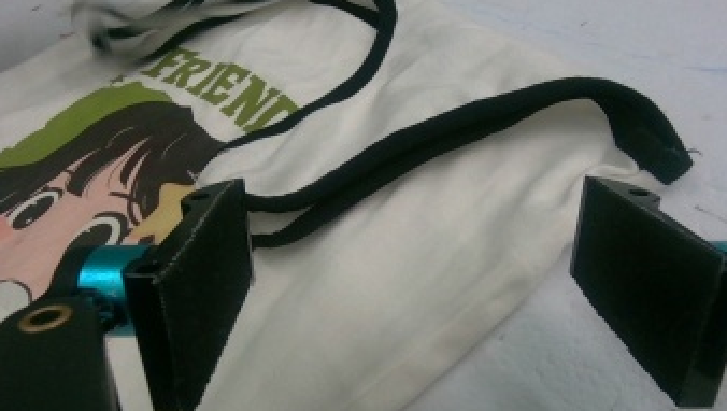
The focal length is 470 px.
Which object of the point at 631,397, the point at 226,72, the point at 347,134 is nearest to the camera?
the point at 631,397

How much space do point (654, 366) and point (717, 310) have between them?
16 mm

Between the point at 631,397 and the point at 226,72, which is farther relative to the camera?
the point at 226,72

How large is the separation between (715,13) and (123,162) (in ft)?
0.860

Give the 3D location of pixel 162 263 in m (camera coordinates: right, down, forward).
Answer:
(-0.029, 0.008, 0.068)

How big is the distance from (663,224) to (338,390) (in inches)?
3.11

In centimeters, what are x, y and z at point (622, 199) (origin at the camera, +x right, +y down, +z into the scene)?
(4.6, -0.1, 8.2)

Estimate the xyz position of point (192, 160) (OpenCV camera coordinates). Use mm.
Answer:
(-71, -19, 193)

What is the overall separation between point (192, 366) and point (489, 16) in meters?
0.217

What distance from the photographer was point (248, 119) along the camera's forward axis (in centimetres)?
20.6

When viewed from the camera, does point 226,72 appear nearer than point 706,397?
No

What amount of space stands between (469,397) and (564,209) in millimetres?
63

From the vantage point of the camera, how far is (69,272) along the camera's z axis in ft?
0.240

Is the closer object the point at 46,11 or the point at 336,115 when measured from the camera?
the point at 336,115

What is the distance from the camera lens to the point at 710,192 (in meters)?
0.139

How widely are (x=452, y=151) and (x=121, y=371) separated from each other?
0.122m

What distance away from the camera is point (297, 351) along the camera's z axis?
0.402 feet

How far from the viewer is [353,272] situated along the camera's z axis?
0.453ft

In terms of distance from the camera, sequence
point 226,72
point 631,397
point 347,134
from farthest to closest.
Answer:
1. point 226,72
2. point 347,134
3. point 631,397

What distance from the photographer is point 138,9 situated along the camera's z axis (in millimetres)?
329

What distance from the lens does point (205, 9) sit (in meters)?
0.291

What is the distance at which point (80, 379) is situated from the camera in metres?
0.050

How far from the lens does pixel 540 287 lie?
129 millimetres
